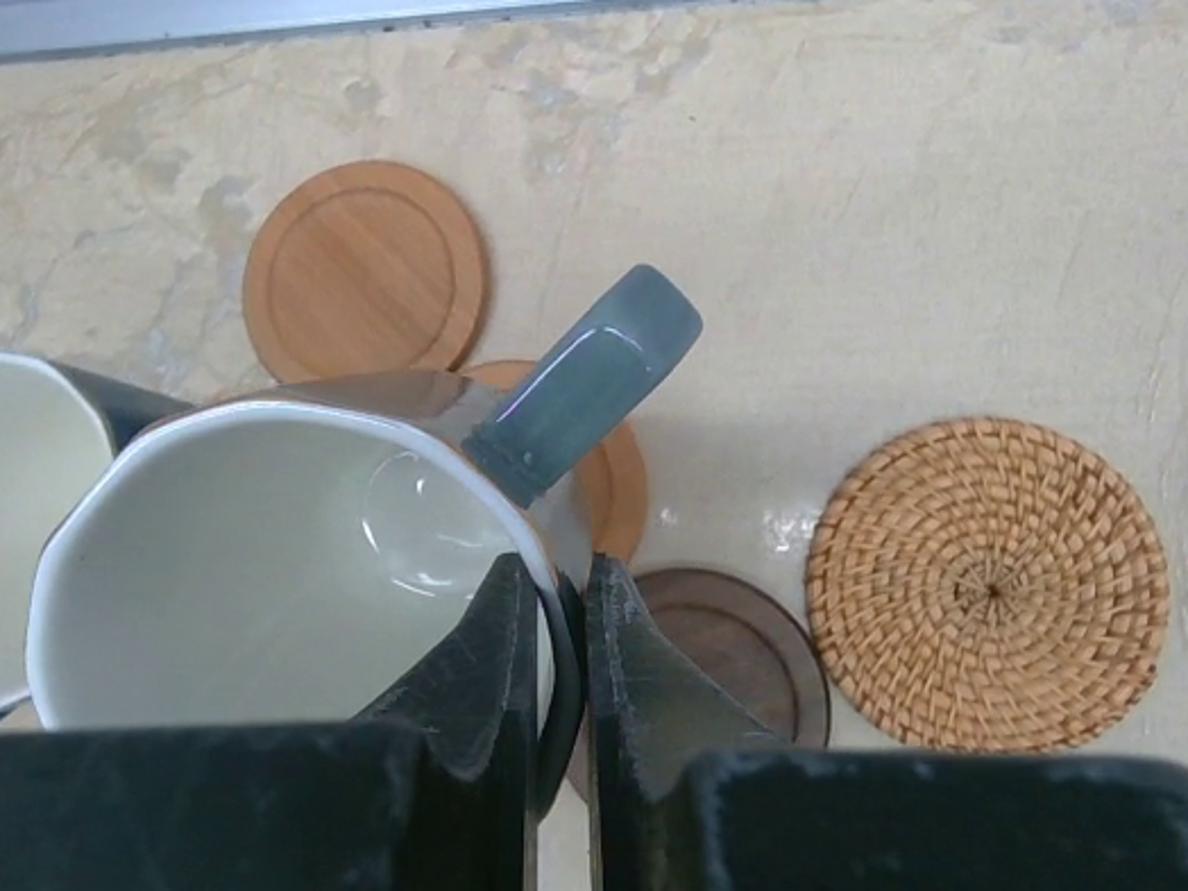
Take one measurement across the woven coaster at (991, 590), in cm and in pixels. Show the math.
Physical size ≈ 10.7 cm
Edges: (808, 584), (1166, 584)
Size in the image = 1166 - 808 = 358 px
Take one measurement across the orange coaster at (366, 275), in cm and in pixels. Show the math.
Physical size ≈ 8.8 cm
Edges: (246, 279), (483, 258)
Size in the image = √((483 - 246)² + (279 - 258)²) = 238 px
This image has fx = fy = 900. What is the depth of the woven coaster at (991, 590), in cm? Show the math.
Distance from the camera = focal length × physical size / size in the image = 900 × 10.7 / 358 = 26.9 cm
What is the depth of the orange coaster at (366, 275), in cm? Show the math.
Distance from the camera = focal length × physical size / size in the image = 900 × 8.8 / 238 = 33.3 cm
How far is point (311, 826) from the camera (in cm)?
3.2
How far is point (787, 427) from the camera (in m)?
0.29
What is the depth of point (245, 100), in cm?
33.2
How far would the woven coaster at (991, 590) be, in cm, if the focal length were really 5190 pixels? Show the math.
Distance from the camera = focal length × physical size / size in the image = 5190 × 10.7 / 358 = 155.1 cm
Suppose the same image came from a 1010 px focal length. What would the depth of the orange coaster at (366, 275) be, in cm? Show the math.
Distance from the camera = focal length × physical size / size in the image = 1010 × 8.8 / 238 = 37.3 cm
